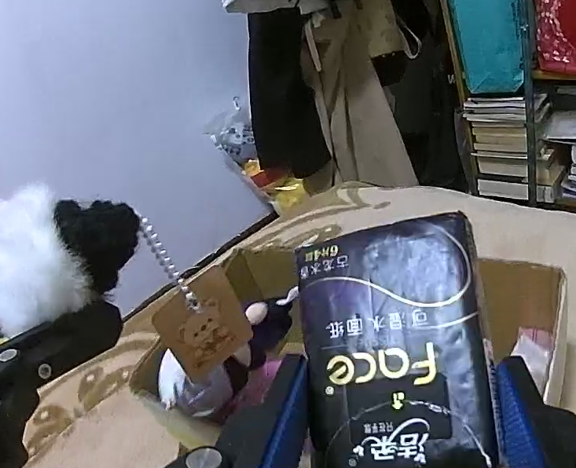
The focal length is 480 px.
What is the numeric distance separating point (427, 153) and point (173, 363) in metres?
1.107

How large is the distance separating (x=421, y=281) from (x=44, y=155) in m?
1.241

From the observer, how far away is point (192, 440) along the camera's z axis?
29.5cm

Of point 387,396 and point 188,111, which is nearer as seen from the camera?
point 387,396

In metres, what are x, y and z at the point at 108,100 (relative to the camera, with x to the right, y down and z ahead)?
(-0.489, -0.344, 1.197)

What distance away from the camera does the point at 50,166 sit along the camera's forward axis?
1.146m

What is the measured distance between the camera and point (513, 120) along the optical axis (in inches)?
39.10

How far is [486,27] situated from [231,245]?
3.161 ft

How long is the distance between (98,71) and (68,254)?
1179 millimetres

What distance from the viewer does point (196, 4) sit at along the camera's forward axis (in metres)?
1.253

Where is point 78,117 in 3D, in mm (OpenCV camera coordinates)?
(-560, -296, 1160)

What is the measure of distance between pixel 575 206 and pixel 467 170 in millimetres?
309

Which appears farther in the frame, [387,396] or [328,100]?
[328,100]

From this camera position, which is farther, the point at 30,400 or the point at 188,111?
the point at 188,111

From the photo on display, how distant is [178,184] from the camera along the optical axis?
135.9cm

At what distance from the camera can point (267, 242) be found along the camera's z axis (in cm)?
66.3

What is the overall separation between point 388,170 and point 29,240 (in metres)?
1.170

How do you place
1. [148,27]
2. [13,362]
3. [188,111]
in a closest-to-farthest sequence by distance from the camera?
[13,362] < [148,27] < [188,111]

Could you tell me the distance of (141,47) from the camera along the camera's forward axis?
120.6cm

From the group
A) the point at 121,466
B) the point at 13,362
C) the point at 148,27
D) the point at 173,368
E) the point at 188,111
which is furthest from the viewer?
the point at 188,111

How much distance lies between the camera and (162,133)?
1299 millimetres

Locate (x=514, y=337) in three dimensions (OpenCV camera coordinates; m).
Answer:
(0.145, 0.068, 0.285)

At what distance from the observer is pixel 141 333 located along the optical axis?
572mm
